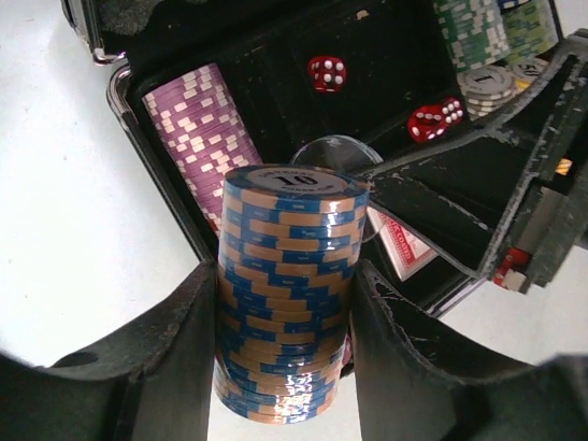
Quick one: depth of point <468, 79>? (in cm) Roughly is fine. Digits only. 31
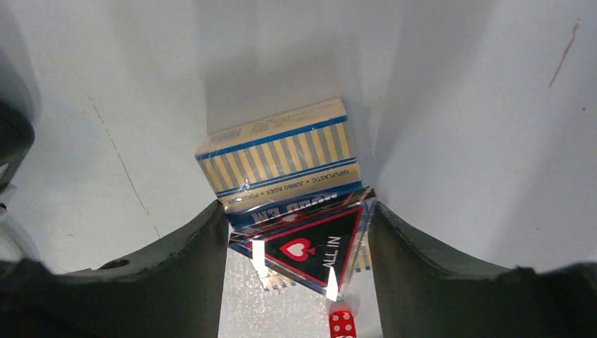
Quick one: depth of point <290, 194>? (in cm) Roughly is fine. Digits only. 13
